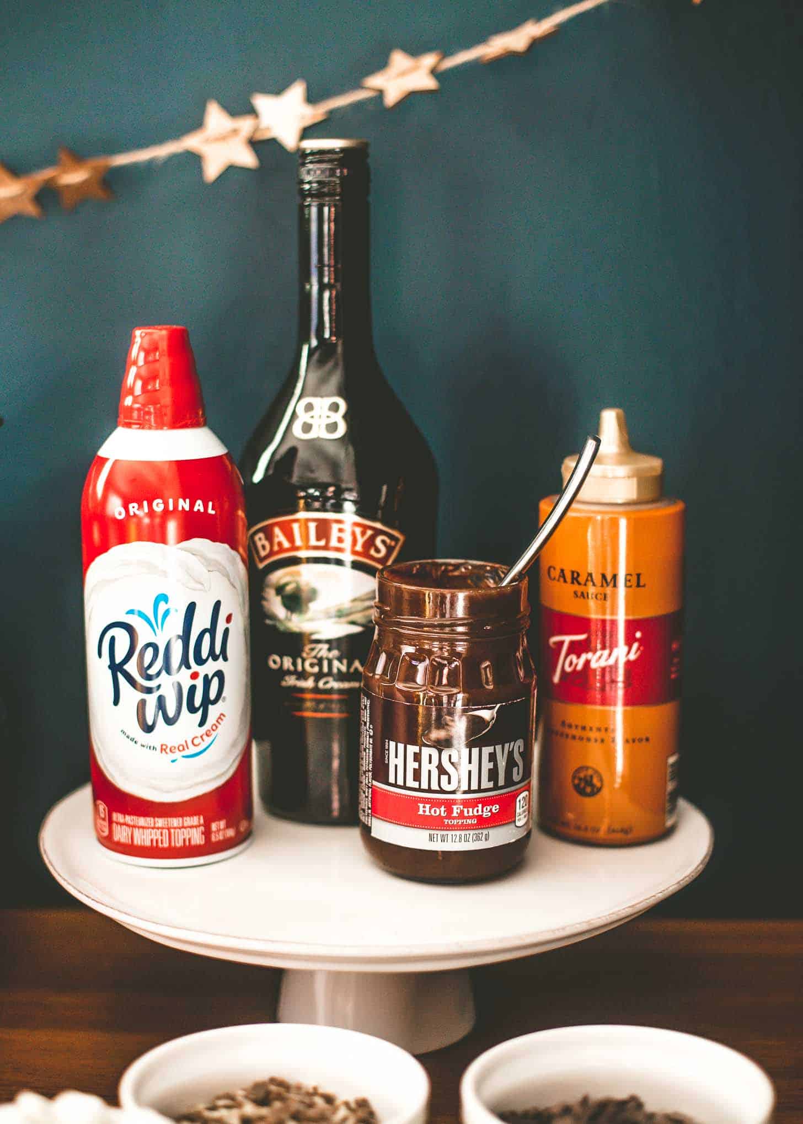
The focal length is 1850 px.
Seen from the camera, the dark glass liqueur bottle lies at a depth of 76 centimetres.
The distance of the metal spoon in jar at 556,512 from the chocolate fudge inside jar at 448,722 is about 9 centimetres.
The metal spoon in jar at 556,512 is at a depth of 72 centimetres.
Point 729,381 appears at a camera distance of 88 centimetres.
The depth of the chocolate fudge inside jar at 448,722 is 70 centimetres.
The distance from the camera to point 143,309 minus the distance to the white cake stand at 368,911 comes out to 18 centimetres.
The red plastic cap on can at 161,381 lies at a distance from the white cake stand at 368,911 of about 22 centimetres.
The estimated depth of the red and white whipped cream can at 166,623 from the camera is 71 centimetres.
